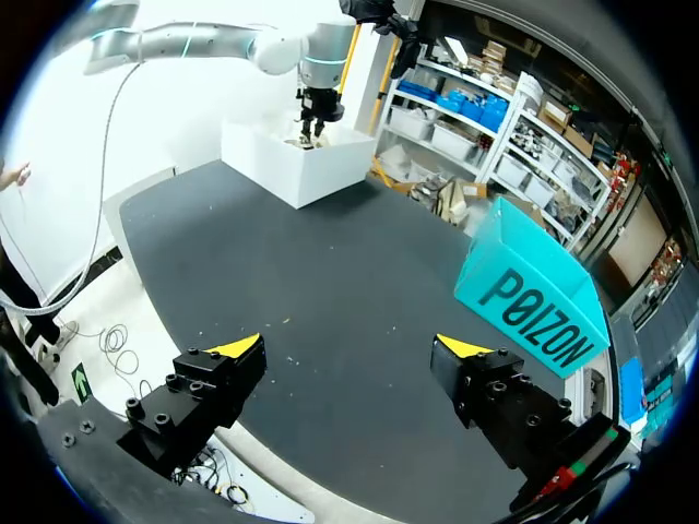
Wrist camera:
Where along the depth axis is the point at (367, 321), counting from the camera? -> approx. 13.7 in
Camera distance of the point at (181, 156)? -> approx. 42.5 in
Could you tell me how far apart the point at (392, 320) and the point at (169, 360) really are? -> approx. 13.7 in
Can you tell how far the point at (169, 360) is from the camera? -> approx. 8.6 in
The point at (294, 154) — depth? -> approx. 16.8 in
